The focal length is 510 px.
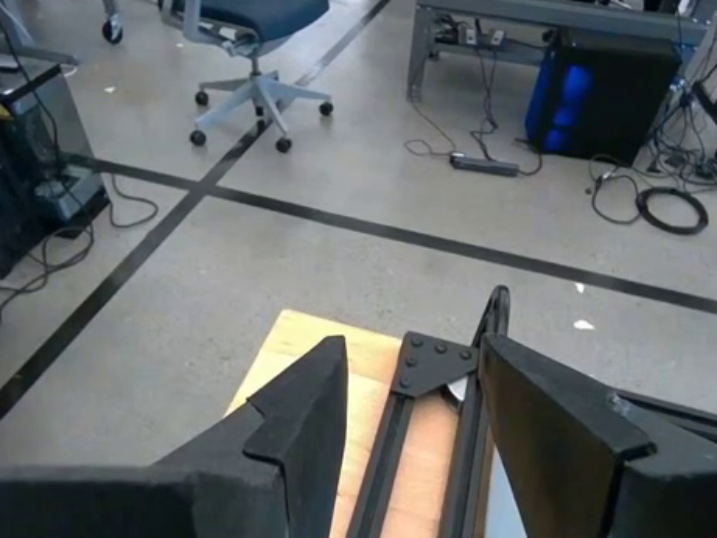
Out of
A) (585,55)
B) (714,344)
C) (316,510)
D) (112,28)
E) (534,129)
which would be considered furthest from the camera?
(112,28)

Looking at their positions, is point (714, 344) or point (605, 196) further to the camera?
point (605, 196)

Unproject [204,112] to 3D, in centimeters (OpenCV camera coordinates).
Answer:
(-72.7, -73.8, 238.6)

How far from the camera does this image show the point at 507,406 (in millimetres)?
89

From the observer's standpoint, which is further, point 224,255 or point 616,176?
point 616,176

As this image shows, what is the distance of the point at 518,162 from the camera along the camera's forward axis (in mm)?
2188

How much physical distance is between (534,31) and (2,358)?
99.06 inches

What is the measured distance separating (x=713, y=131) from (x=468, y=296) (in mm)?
1725

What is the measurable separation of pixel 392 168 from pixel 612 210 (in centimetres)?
89.1

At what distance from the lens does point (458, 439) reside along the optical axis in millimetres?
349

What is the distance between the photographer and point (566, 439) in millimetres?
67

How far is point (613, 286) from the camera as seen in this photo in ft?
5.47

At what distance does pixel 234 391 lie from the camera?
1.34 m

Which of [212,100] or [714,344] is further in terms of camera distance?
[212,100]

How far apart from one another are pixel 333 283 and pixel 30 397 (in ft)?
2.91

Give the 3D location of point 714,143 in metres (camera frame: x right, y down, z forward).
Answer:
(1.658, -0.583, 2.313)

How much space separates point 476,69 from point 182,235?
6.434 ft

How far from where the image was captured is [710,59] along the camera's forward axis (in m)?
2.46

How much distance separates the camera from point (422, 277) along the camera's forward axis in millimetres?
1672

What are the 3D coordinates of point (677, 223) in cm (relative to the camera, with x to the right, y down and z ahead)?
(123.8, -17.8, 193.2)

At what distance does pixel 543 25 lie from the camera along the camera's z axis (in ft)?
6.87

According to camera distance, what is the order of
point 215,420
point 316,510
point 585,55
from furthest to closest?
point 585,55
point 215,420
point 316,510

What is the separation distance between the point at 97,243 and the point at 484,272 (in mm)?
1323
